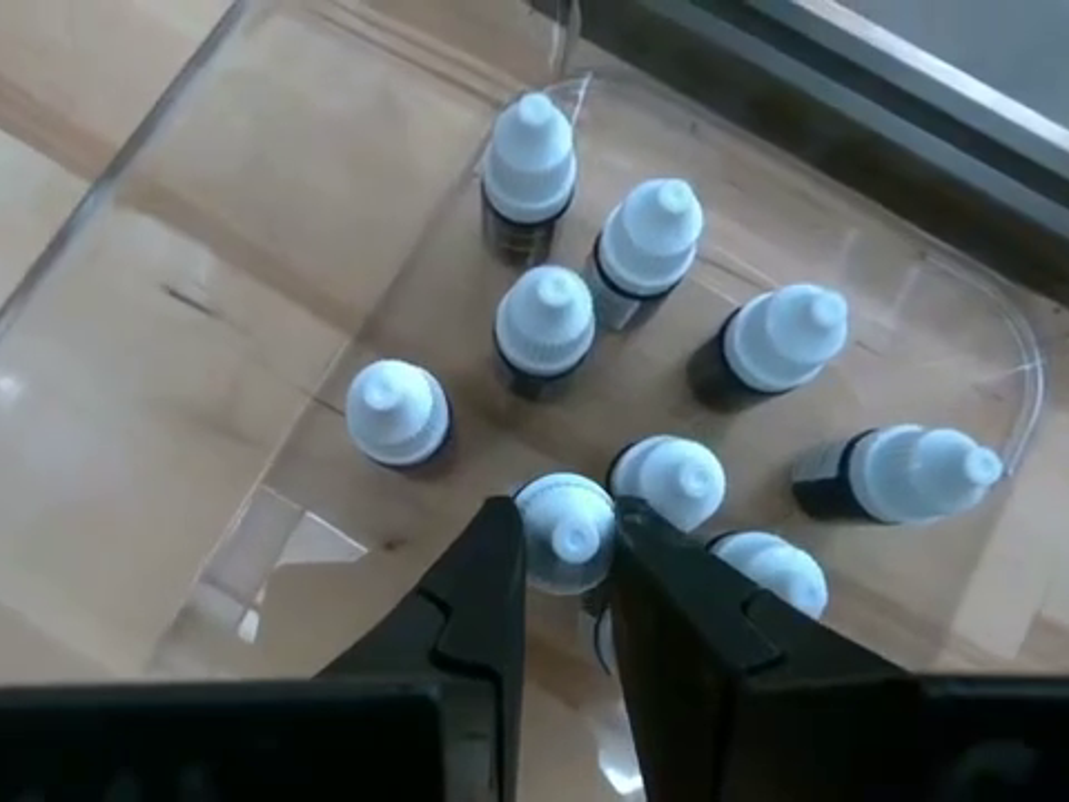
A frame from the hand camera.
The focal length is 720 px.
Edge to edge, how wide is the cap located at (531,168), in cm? 1.6
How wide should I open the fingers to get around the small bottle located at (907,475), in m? 0.017
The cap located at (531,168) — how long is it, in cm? 2.4
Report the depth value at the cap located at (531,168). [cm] 12.8
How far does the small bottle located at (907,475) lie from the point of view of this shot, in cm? 12.5
